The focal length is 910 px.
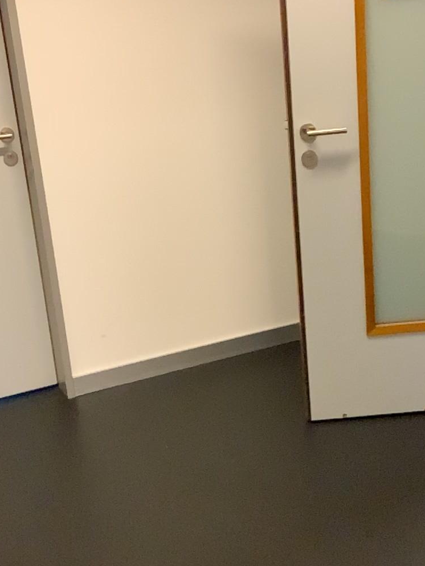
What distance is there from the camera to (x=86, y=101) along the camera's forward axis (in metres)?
3.25

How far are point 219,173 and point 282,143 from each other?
11.2 inches

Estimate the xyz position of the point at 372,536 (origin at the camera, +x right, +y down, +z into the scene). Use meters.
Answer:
(0.43, 0.69, 2.48)

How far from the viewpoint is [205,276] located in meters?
3.65

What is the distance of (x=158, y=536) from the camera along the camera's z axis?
2.58 metres

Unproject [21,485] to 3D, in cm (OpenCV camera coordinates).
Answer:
(-60, 64, 291)

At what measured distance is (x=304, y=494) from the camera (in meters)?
2.72

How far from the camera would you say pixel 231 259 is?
3678mm

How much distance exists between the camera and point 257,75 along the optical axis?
3.52 metres

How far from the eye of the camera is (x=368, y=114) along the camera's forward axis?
2.84m

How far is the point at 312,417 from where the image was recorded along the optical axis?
3.10 metres

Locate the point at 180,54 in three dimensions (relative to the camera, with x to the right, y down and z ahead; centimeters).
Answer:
(-12, -85, 336)

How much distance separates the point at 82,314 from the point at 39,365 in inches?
11.5

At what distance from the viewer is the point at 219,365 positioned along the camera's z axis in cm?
366
